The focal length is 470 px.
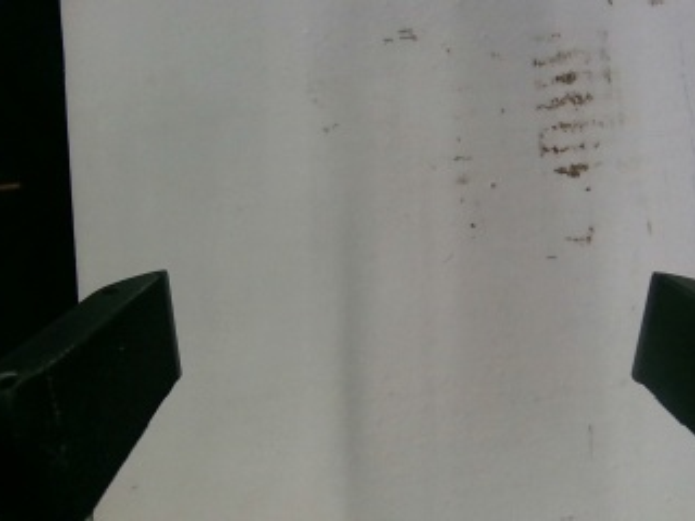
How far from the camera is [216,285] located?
222 millimetres

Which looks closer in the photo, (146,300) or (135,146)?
(146,300)

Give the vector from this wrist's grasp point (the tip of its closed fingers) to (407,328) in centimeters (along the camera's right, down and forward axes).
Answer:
(1.7, 2.4, 11.1)

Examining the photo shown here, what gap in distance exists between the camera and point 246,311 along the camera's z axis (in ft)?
0.728

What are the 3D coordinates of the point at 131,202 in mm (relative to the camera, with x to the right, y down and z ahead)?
(-100, -27, 221)

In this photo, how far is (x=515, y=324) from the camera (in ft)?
0.734

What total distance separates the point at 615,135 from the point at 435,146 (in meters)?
0.089

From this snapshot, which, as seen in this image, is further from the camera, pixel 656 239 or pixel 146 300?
pixel 656 239

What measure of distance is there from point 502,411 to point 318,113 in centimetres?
16.7

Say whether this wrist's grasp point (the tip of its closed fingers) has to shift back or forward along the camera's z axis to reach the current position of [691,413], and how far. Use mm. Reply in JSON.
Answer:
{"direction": "back", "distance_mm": 30}

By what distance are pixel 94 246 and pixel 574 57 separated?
0.245 m

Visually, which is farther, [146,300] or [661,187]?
[661,187]

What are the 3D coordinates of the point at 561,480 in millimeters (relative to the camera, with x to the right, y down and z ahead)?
(103, 107, 224)

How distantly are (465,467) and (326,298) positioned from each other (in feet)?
0.344

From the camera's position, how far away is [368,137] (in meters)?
0.223

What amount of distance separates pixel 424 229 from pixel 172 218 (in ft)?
0.388

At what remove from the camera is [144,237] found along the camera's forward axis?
0.221m

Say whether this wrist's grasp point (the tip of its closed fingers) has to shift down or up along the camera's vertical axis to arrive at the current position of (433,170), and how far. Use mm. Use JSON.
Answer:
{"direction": "up", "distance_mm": 51}

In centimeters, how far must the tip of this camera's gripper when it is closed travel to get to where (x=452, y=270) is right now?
11.8

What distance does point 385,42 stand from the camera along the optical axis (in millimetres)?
224

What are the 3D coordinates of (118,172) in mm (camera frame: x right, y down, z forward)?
(-106, -41, 221)

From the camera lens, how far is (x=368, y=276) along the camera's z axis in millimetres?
223

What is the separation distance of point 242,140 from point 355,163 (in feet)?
0.177

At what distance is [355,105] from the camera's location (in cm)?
22.3

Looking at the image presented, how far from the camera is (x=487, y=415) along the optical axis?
223 mm
